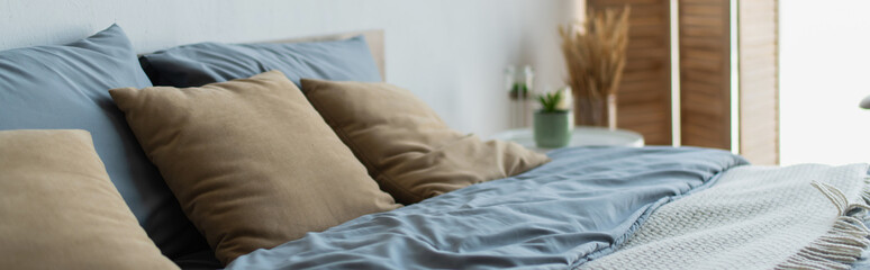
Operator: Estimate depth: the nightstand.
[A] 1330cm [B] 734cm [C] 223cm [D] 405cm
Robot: D
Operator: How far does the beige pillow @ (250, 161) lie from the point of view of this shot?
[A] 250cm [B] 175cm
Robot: A
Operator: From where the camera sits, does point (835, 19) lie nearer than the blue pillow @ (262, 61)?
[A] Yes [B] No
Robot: B
